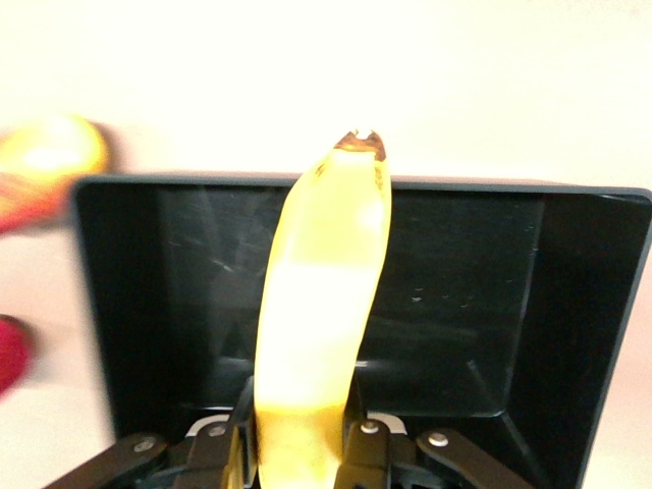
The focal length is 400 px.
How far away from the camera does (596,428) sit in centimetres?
26.1

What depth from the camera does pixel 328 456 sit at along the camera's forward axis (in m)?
0.133

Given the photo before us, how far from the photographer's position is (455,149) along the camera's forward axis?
30.0cm

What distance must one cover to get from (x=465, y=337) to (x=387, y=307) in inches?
2.97

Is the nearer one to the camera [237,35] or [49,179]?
[49,179]

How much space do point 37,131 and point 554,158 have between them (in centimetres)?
36.8

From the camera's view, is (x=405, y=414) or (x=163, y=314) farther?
(x=405, y=414)

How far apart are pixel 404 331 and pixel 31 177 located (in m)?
0.299

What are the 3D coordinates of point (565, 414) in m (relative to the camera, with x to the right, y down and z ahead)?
(0.173, 0.121, 0.286)

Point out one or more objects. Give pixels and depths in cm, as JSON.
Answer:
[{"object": "long yellow banana", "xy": [316, 326], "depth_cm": 12.1}]

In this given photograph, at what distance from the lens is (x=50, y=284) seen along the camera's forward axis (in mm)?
337

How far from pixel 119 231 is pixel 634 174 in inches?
14.96

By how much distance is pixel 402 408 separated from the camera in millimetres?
367

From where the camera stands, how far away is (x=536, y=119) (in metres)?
0.293

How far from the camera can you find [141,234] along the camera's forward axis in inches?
11.08

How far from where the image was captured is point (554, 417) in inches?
11.74

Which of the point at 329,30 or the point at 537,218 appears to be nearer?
the point at 329,30

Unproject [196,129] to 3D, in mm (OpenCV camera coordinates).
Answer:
(-101, -90, 297)
